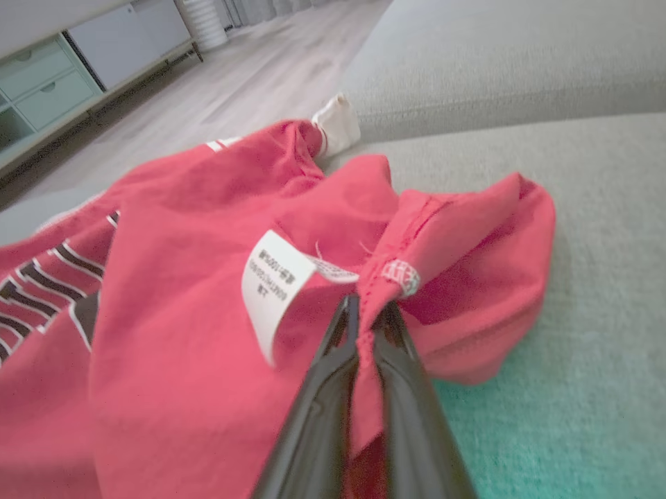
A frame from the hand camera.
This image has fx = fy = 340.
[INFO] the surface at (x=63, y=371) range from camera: 150 mm.
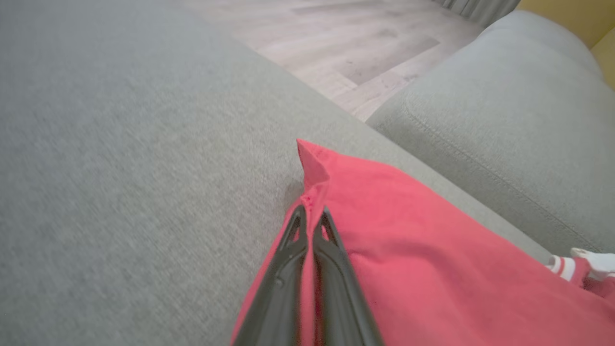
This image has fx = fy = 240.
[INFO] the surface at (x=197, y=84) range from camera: 209 mm.
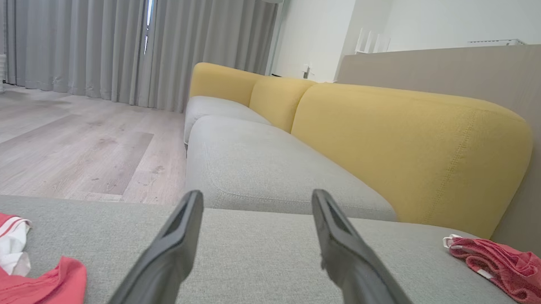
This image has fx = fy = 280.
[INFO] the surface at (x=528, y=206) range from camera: 803 mm.
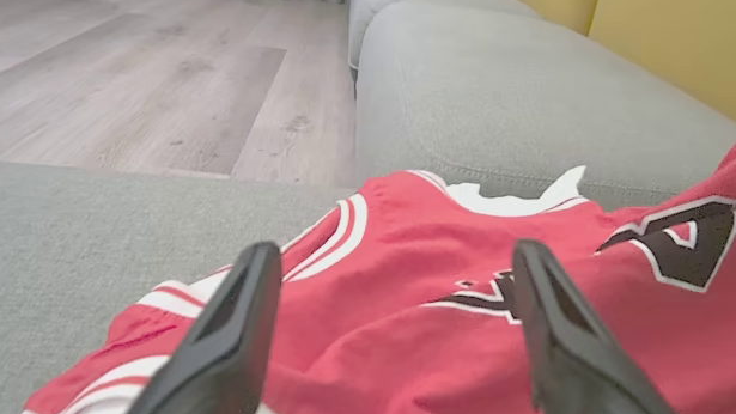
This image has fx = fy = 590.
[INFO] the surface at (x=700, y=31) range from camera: 1081 mm.
